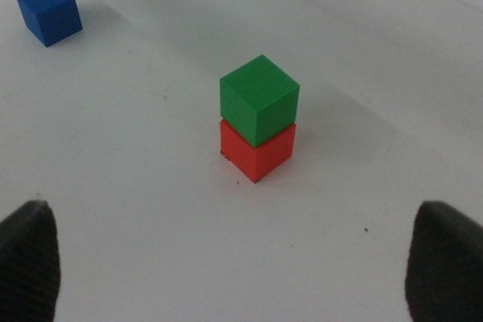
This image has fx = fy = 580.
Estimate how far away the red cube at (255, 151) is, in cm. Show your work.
Physical size ≈ 6.8 cm
Edge pixels: (221, 150), (291, 154)
Apparent size = sqrt((291 - 221)^2 + (154 - 150)^2) = 70 px
Distance from the camera = focal length * physical size / apparent size = 580 * 6.8 / 70 = 56.3 cm
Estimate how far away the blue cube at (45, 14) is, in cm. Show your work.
Physical size ≈ 6.4 cm
Edge pixels: (24, 22), (75, 4)
Apparent size = sqrt((75 - 24)^2 + (22 - 4)^2) = 54 px
Distance from the camera = focal length * physical size / apparent size = 580 * 6.4 / 54 = 68.7 cm
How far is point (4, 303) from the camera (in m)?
0.090
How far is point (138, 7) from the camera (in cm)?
71.8
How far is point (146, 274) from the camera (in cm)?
49.5
